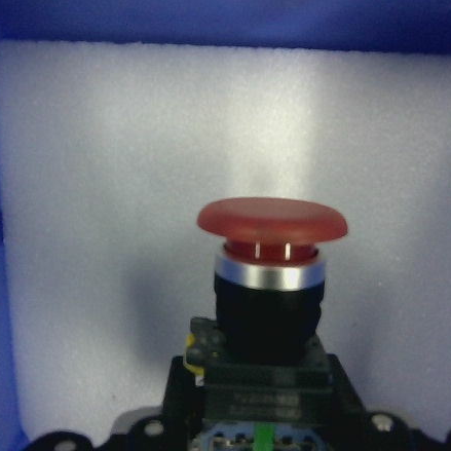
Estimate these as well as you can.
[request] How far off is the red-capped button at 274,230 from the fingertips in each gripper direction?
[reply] Shift 3 millimetres to the right, 57 millimetres up and 32 millimetres back.
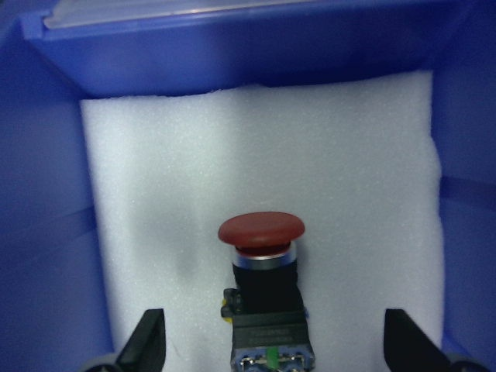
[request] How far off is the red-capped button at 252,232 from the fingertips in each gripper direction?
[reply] Shift 11 millimetres to the left, 40 millimetres up and 5 millimetres back.
